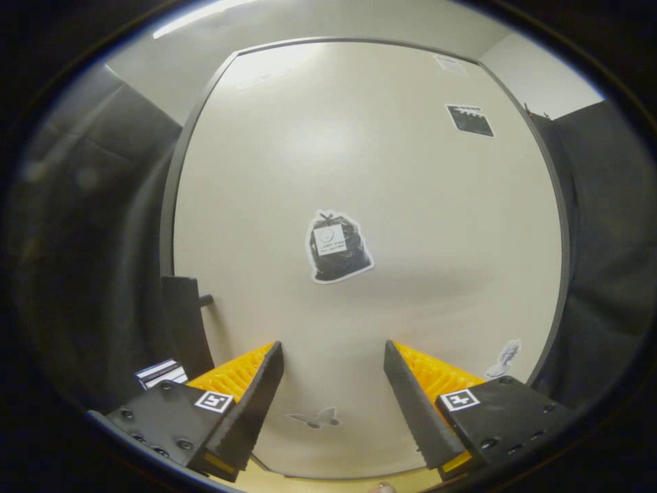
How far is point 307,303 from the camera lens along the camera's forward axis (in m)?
0.153

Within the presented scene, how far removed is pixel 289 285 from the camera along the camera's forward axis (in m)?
0.155

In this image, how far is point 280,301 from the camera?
0.155 m

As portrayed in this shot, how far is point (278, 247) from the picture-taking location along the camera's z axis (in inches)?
6.24

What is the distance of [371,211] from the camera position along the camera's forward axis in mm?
152

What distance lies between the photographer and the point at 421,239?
0.146 meters

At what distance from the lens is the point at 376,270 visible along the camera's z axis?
14.8 cm

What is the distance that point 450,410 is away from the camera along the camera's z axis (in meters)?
0.051

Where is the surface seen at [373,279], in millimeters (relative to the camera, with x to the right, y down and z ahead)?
(30, 26, 148)

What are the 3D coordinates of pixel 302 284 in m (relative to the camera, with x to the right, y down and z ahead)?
(-0.019, 0.030, 0.154)

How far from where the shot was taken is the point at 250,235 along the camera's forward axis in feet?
0.533

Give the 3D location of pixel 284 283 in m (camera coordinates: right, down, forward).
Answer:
(-0.032, 0.030, 0.156)
